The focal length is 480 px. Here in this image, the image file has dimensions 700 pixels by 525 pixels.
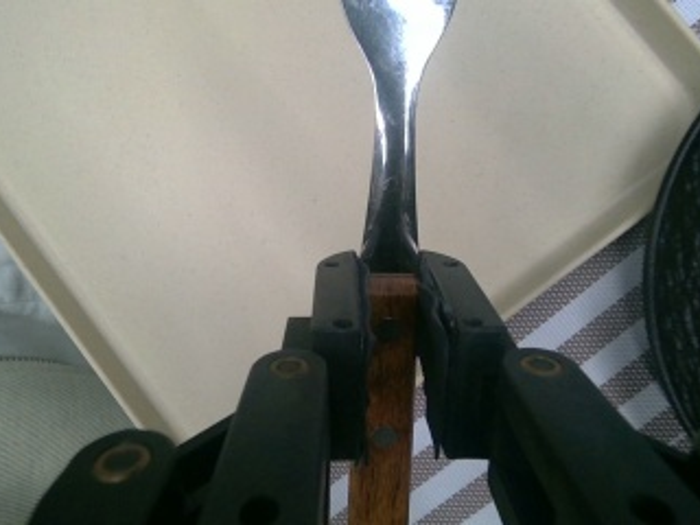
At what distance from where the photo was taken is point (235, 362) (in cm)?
21.0

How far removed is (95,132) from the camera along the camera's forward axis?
21.5cm

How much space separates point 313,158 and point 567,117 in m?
0.105

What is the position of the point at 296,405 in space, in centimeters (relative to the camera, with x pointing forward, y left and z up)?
(6.3, 0.7, -1.9)

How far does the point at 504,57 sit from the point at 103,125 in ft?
0.583

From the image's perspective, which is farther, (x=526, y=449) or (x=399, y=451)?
(x=399, y=451)

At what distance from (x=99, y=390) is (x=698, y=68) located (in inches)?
11.54

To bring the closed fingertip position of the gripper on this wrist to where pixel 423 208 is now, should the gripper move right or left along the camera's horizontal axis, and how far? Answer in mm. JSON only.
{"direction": "right", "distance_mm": 22}

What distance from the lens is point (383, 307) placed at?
94mm

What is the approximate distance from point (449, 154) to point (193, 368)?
0.146m

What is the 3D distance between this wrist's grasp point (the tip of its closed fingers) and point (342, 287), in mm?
26

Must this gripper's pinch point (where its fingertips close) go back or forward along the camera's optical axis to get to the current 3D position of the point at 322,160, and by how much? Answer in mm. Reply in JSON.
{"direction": "forward", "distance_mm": 92}

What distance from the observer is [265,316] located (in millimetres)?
208

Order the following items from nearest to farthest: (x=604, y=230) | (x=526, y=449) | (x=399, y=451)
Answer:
(x=526, y=449) → (x=399, y=451) → (x=604, y=230)

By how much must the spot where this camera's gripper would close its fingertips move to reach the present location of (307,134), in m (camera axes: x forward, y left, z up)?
(0.092, 0.026, 0.062)

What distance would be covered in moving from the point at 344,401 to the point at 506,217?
0.141 metres

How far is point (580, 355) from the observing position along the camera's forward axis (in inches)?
7.73

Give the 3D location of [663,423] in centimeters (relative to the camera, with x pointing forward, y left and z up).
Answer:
(19.3, -12.7, -6.5)

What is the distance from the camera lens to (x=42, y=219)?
218 mm

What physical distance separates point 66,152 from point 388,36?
0.187m

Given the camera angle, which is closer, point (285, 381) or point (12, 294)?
point (285, 381)

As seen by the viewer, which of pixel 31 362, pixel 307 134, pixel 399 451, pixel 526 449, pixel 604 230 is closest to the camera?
pixel 526 449

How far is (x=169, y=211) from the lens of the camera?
0.696ft

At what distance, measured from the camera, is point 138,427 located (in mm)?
209

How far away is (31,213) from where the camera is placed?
0.717 feet

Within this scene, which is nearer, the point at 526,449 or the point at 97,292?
the point at 526,449

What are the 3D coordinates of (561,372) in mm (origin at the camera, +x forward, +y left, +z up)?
(69, -31, -16)
